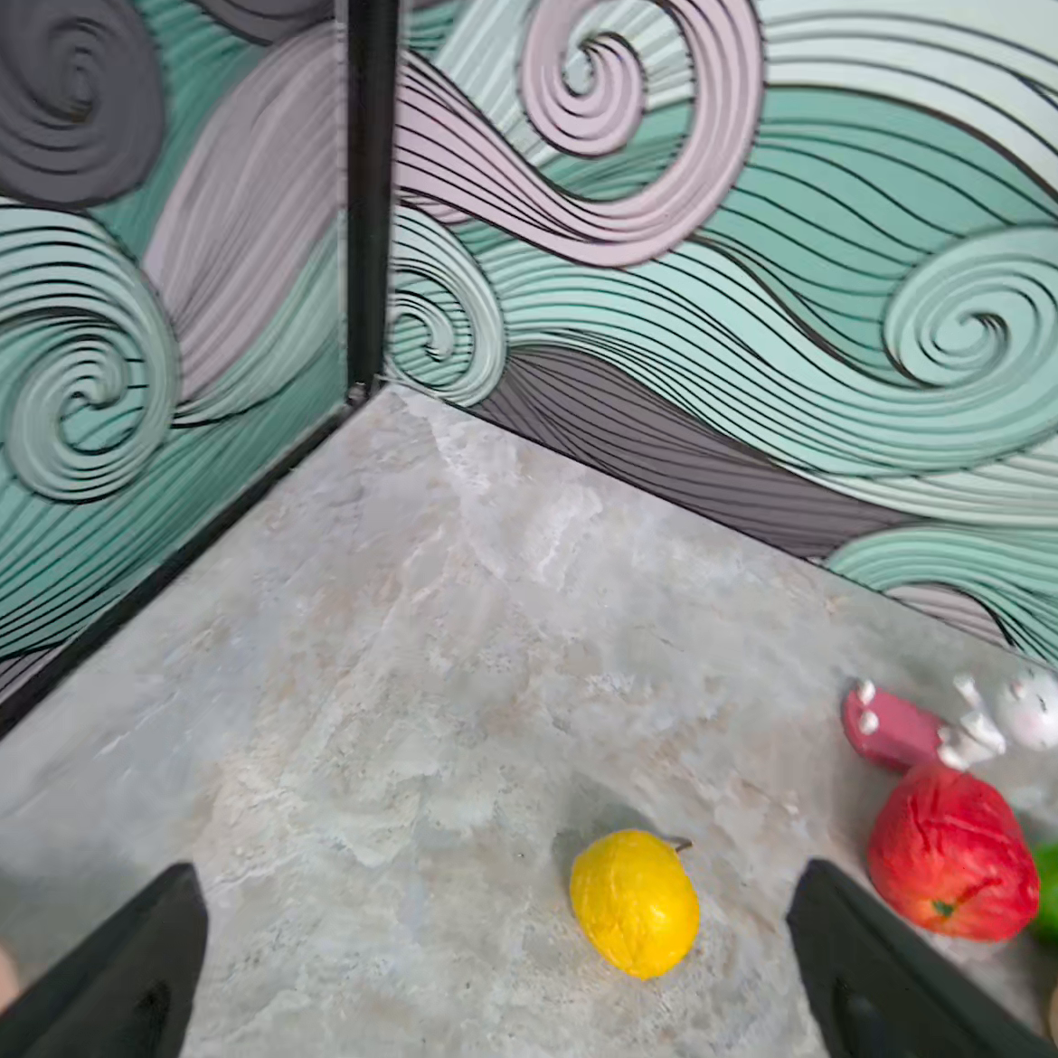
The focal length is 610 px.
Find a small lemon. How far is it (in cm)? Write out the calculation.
Location: (636, 902)
Opposite edges: (575, 914), (696, 895)
Apparent size = sqrt((696 - 575)**2 + (914 - 895)**2) = 122 px
True size ~ 5.5 cm
Depth = focal length * true size / apparent size = 610 * 5.5 / 122 = 27.5 cm
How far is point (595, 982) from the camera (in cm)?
28.1
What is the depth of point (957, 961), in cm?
31.6
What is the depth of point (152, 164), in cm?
32.2
